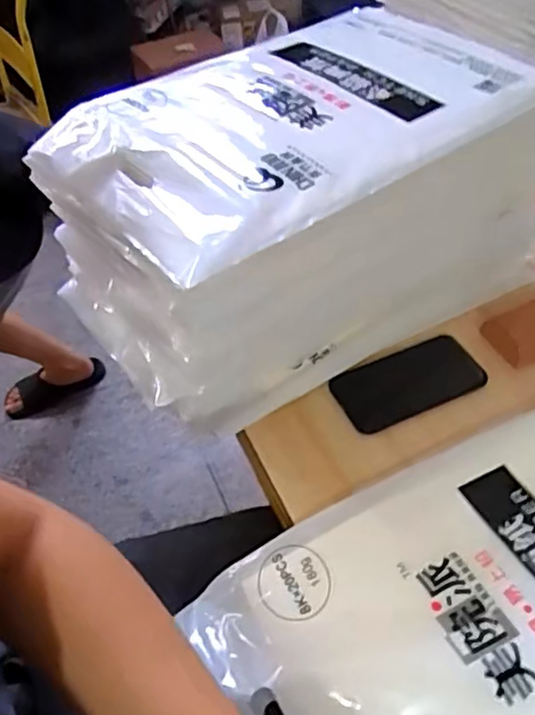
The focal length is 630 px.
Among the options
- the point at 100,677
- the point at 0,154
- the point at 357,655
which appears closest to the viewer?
the point at 100,677

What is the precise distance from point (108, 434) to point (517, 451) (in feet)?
4.041

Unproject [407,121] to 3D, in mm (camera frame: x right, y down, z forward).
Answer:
(127, -213, 568)

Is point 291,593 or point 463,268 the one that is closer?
point 291,593

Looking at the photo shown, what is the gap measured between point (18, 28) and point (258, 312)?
6.469 feet

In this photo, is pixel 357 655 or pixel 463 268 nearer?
pixel 357 655

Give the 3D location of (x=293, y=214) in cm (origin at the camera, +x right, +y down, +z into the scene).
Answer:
(2.0, -10.8, 48.1)

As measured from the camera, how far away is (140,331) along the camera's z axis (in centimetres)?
62.6

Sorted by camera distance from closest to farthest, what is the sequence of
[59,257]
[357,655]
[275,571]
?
[357,655] < [275,571] < [59,257]

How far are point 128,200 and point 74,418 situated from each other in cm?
120.8

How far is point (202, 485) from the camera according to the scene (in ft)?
4.981

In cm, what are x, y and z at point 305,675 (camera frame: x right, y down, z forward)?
(2.7, 22.6, 44.8)

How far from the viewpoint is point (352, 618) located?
1.557ft

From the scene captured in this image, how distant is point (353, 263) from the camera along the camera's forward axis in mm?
579

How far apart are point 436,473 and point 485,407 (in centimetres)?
10.5

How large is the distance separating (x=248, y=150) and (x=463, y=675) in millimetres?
444

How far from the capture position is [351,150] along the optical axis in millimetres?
536

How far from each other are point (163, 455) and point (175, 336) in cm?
108.0

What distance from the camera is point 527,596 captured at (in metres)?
0.466

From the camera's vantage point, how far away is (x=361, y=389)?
64.5 centimetres

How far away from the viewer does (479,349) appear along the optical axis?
2.161 feet

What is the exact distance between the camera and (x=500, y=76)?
61.3 cm

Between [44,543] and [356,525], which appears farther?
[356,525]
